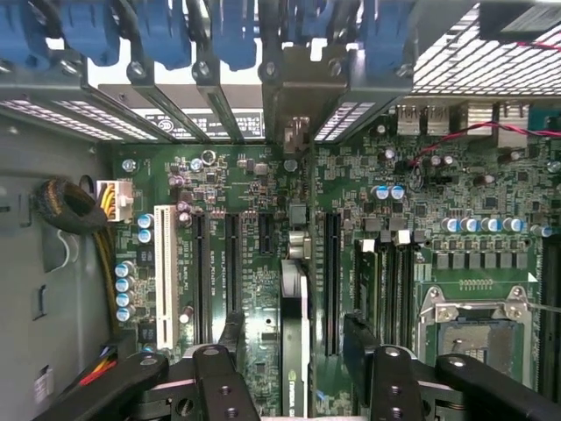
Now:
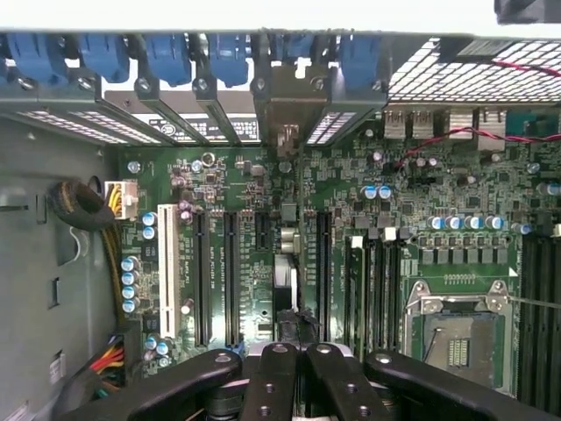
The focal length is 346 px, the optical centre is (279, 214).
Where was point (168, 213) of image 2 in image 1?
[166, 215]
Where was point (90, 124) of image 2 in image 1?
[79, 116]
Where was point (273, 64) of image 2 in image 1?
[284, 46]
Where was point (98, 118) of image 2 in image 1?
[87, 110]
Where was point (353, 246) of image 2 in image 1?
[364, 249]
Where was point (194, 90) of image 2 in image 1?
[194, 76]
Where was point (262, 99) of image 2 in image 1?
[272, 85]
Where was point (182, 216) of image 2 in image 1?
[181, 218]
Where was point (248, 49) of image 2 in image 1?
[256, 29]
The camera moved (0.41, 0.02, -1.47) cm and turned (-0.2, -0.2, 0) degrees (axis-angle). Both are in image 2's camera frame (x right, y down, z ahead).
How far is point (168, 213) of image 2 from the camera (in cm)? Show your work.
In image 1: (166, 215)
Lens distortion: small
With the camera's turn undone = (166, 215) rotated by (0.2, 0.2, 0) degrees = (167, 214)
Shift in x = 167 - 168 = -1 px, too small to triangulate
Estimated depth ≈ 22.0 cm
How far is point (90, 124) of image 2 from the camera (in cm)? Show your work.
In image 1: (79, 116)
Lens distortion: small
With the camera's turn undone = (79, 116) rotated by (0.2, 0.2, 0) degrees = (80, 115)
Shift in x = 80 - 90 = -10 px
Pixels from centre = 80 - 279 = -199 px
Depth = (focal length · move right - pixels from centre · move ahead) / shift = (346 · 0.41 - (-199) · (-1.47)) / (-10) = (141.86 - 292.53) / (-10) = -150.67 / (-10) = 15.1 cm
